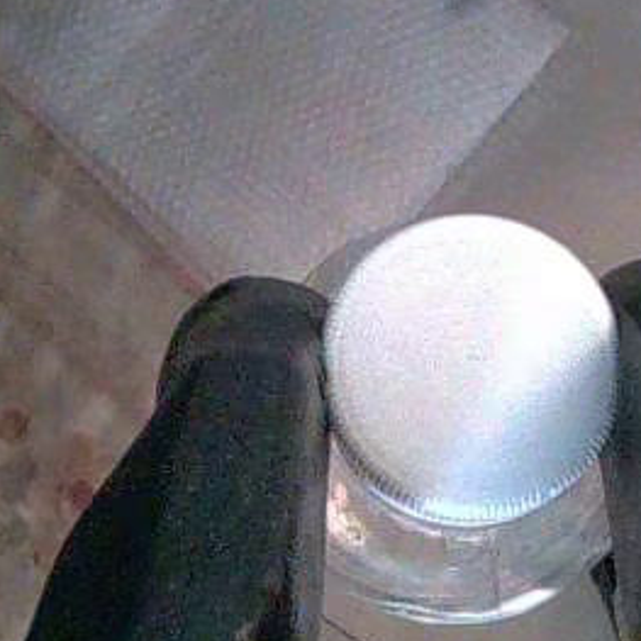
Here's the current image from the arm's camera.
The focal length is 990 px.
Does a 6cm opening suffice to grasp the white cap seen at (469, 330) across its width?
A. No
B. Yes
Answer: B
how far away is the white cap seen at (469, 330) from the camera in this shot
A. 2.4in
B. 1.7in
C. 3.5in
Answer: C
